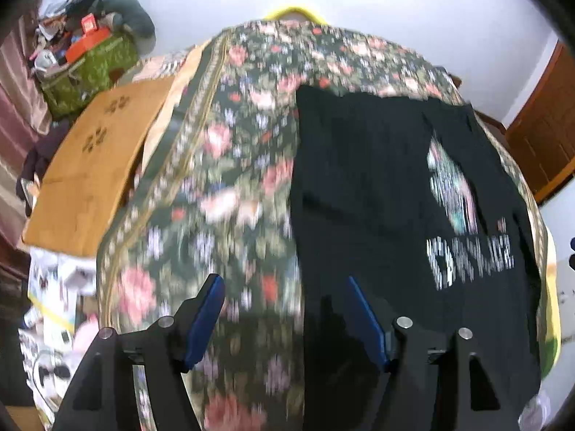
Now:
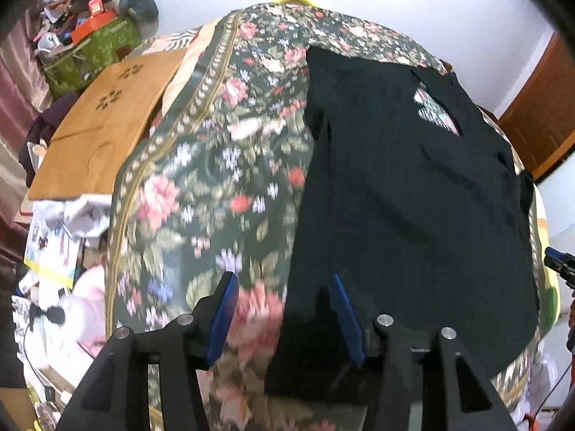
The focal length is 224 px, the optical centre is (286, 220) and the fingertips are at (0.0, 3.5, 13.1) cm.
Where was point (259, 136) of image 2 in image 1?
[233, 224]
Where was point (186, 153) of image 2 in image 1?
[158, 243]
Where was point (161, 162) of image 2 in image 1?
[134, 251]
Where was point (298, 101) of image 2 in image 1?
[285, 162]
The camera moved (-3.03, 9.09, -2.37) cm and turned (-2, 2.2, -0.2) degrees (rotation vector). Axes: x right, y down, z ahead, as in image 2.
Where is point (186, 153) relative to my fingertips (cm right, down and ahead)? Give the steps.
Match in image 1: (158, 243)
Lens distortion: too large to triangulate
Depth by eye ≈ 22.7 cm
Right of the camera ≈ -11.2 cm
Down from the camera ≈ -7.6 cm
From the fingertips = (right, down, depth) - fingertips = (-11.2, -7.6, 22.7) - (0.0, 3.5, 13.1) = (-11.2, -11.1, 9.6) cm
Between the fingers? no
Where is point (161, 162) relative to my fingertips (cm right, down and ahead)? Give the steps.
Match in image 1: (134, 251)
Lens distortion: too large to triangulate
Depth by eye ≈ 21.8 cm
Right of the camera ≈ -14.0 cm
Down from the camera ≈ -6.5 cm
From the fingertips = (right, down, depth) - fingertips = (-14.0, -6.5, 21.8) - (0.0, 3.5, 13.1) = (-14.0, -10.0, 8.7) cm
Between the fingers? no
